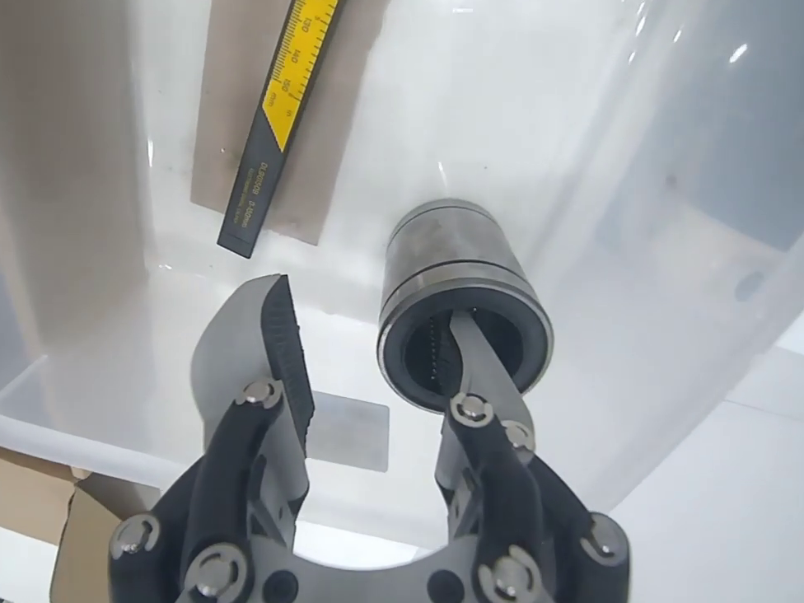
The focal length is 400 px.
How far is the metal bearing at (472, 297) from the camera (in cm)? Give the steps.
Physical size ≈ 4.4 cm
Edges: (378, 318), (530, 285)
Size in the image = √((530 − 378)² + (318 − 285)²) = 156 px
Distance from the camera = focal length × physical size ÷ size in the image = 400 × 4.4 ÷ 156 = 11.3 cm
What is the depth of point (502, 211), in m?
0.160
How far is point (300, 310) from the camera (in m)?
0.196
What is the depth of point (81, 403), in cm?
13.5
